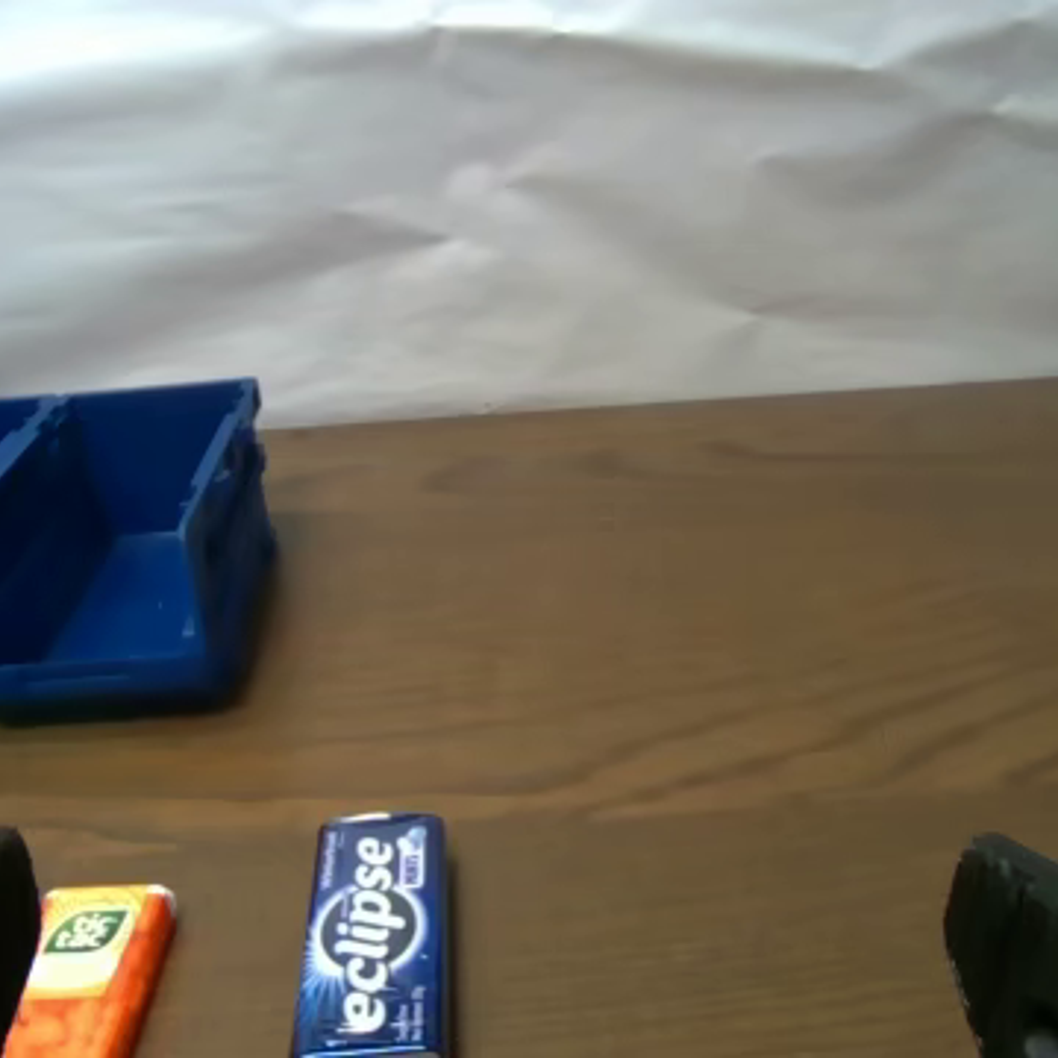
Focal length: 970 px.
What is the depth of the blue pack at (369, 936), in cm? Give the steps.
Physical span ≈ 3.9 cm
Edge pixels: (307, 936), (448, 936)
Span in pixels = 448 − 307 = 141 px
Distance = focal length × physical span ÷ span in pixels = 970 × 3.9 ÷ 141 = 26.8 cm
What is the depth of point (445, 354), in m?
0.60
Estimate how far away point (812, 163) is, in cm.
55.6
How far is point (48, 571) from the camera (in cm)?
42.7
